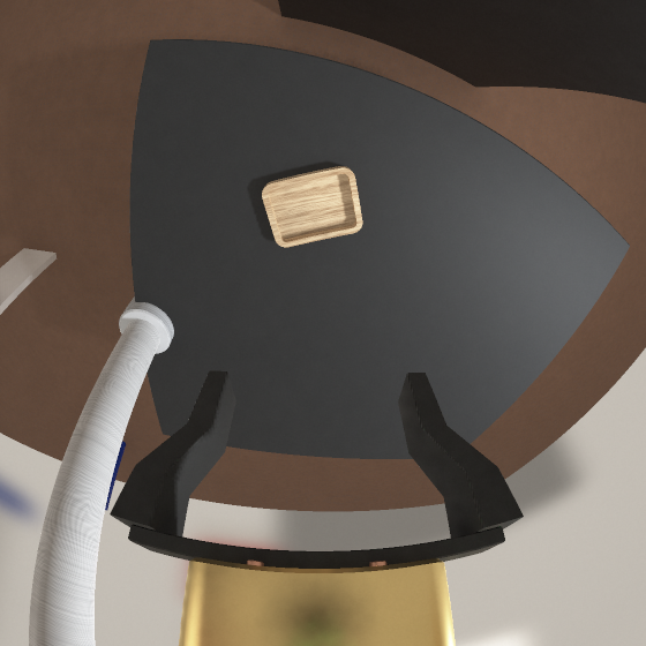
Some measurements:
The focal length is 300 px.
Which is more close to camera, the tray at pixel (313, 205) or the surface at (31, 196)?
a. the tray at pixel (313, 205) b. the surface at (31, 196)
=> a. the tray at pixel (313, 205)
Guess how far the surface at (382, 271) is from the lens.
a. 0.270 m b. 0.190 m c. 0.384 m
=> c. 0.384 m
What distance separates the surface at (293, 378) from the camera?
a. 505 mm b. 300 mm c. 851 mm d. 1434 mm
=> a. 505 mm
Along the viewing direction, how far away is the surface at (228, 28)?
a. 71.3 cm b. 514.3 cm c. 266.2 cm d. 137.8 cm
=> a. 71.3 cm
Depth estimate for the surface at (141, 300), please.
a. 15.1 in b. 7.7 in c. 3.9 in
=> a. 15.1 in
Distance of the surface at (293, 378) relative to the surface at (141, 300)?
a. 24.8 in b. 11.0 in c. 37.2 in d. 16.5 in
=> b. 11.0 in
